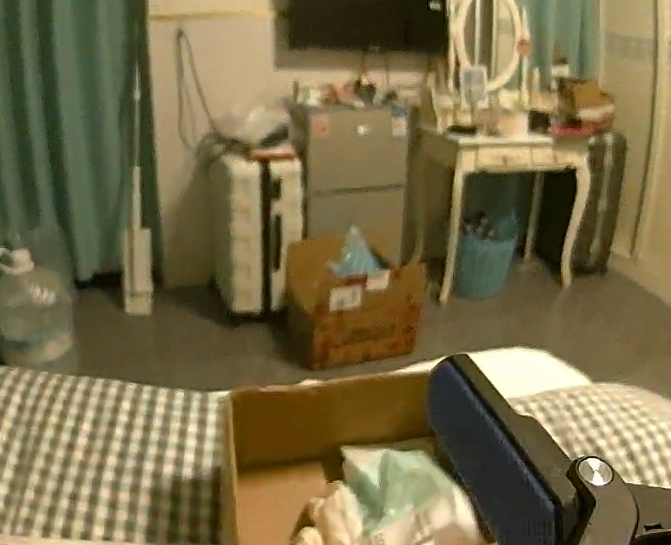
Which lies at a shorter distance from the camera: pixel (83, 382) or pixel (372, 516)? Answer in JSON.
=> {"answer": "pixel (372, 516)"}
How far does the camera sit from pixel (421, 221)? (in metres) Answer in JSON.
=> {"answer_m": 2.37}
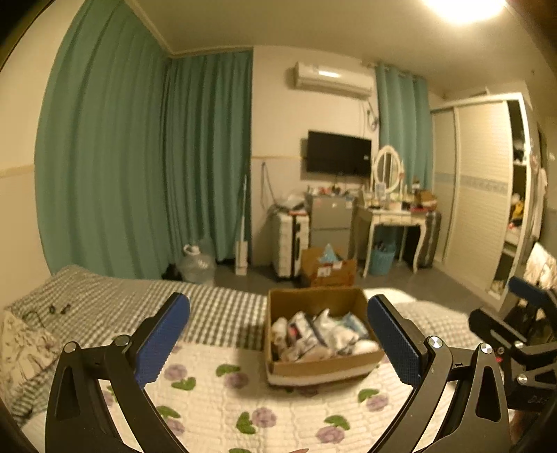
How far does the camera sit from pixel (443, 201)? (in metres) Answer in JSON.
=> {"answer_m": 2.01}
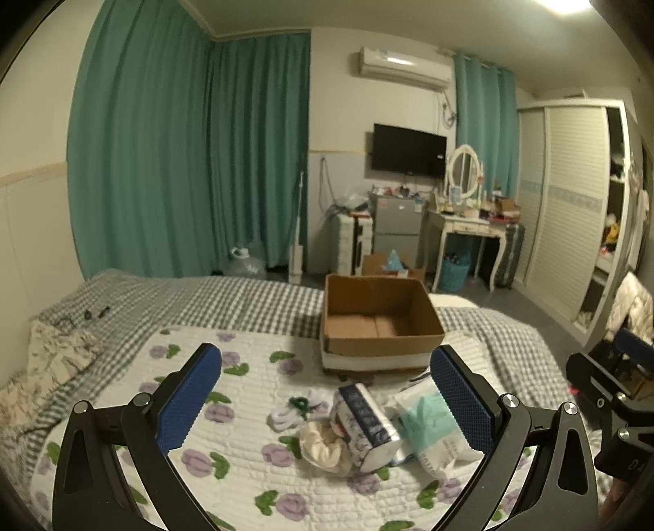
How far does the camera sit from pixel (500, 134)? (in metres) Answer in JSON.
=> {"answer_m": 1.86}
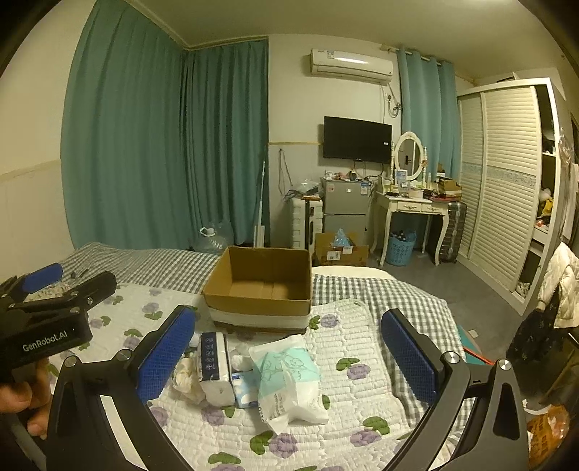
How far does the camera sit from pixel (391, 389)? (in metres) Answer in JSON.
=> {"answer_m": 0.31}
